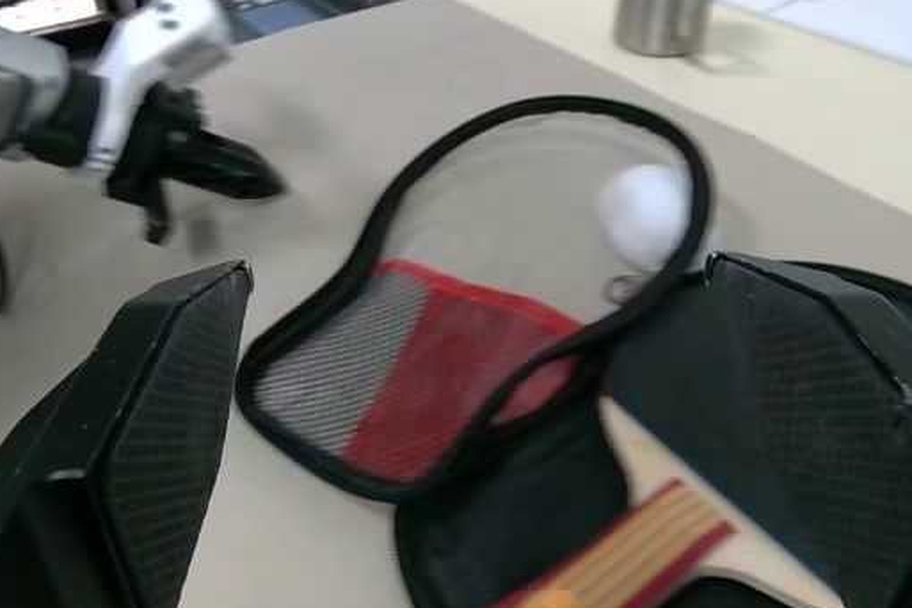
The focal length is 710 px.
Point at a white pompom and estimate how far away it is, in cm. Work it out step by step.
Location: (646, 203)
Edges: (614, 245), (683, 176)
Size in pixels = √((683 - 614)² + (245 - 176)²) = 98 px
Actual size ≈ 5.1 cm
Distance from the camera = focal length · actual size / size in pixels = 710 · 5.1 / 98 = 36.9 cm
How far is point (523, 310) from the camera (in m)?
0.314
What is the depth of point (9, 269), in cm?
39.0
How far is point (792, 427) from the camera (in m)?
0.084
